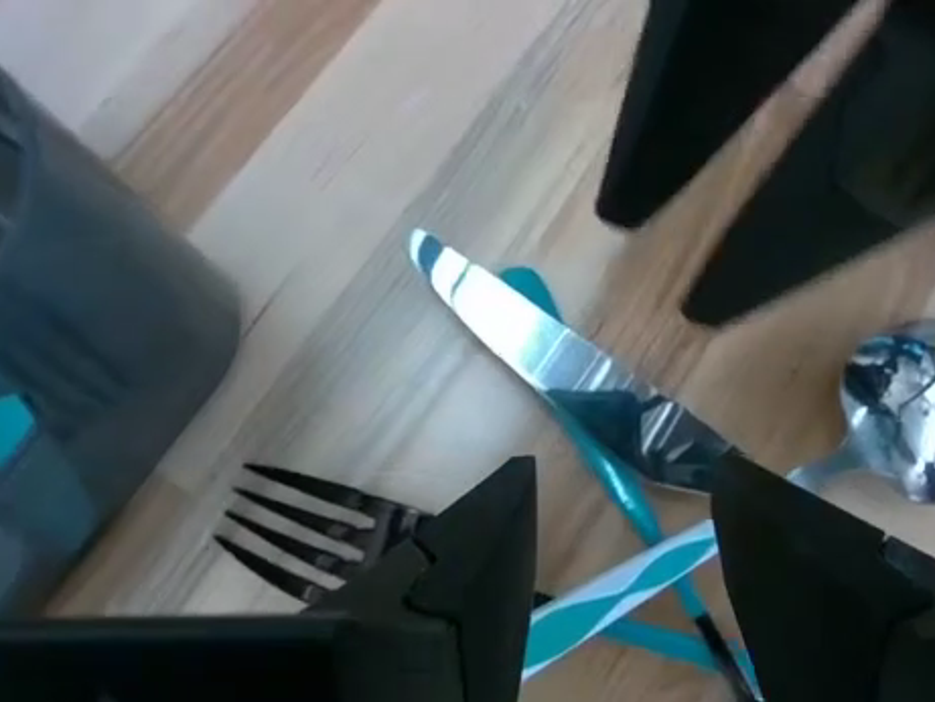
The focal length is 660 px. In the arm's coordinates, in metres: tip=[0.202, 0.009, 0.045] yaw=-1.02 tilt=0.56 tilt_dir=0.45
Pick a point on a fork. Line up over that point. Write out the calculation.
Fork: pixel (317, 516)
Where the gripper would land: (595, 494)
Gap right in the image ≈ -0.069 m
Gap up in the image ≈ -0.005 m
Image right, in the arm's axes = (cos(yaw), sin(yaw)) = (cos(-1.02), sin(-1.02)) = (0.523, -0.852)
Image up, in the arm's axes = (-sin(yaw), cos(yaw)) = (0.852, 0.523)
Move = gap right × image right + gap up × image up = -0.069 × (0.523, -0.852) + (-0.005) × (0.852, 0.523) = (-0.040, 0.056) m
Target = tip + move = (0.202, 0.009) + (-0.040, 0.056) = (0.162, 0.065) m
Distance to move = √((-0.040)² + 0.056²) = 0.069 m
Already lined up (within 0.02 m)? 0.069 ≥ 0.02, so no
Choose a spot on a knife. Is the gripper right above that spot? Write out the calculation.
Knife: pixel (560, 376)
Where the gripper would land: (595, 494)
Gap right in the image ≈ -0.008 m
Gap up in the image ≈ 0.029 m
Image right, in the arm's axes = (cos(yaw), sin(yaw)) = (cos(-1.02), sin(-1.02)) = (0.523, -0.852)
Image up, in the arm's axes = (-sin(yaw), cos(yaw)) = (0.852, 0.523)
Move = gap right × image right + gap up × image up = -0.008 × (0.523, -0.852) + 0.029 × (0.852, 0.523) = (0.021, 0.022) m
Target = tip + move = (0.202, 0.009) + (0.021, 0.022) = (0.223, 0.031) m
Distance to move = √(0.021² + 0.022²) = 0.030 m
Lined up (within 0.02 m)? 0.030 ≥ 0.02, so no
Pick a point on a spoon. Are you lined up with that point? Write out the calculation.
Spoon: pixel (917, 406)
Where the gripper would land: (595, 494)
Gap right in the image ≈ 0.079 m
Gap up in the image ≈ 0.020 m
Image right, in the arm's axes = (cos(yaw), sin(yaw)) = (cos(-1.02), sin(-1.02)) = (0.523, -0.852)
Image up, in the arm's axes = (-sin(yaw), cos(yaw)) = (0.852, 0.523)
Move = gap right × image right + gap up × image up = 0.079 × (0.523, -0.852) + 0.020 × (0.852, 0.523) = (0.058, -0.057) m
Target = tip + move = (0.202, 0.009) + (0.058, -0.057) = (0.260, -0.048) m
Distance to move = √(0.058² + (-0.057)²) = 0.081 m
Lined up (within 0.02 m)? 0.081 ≥ 0.02, so no
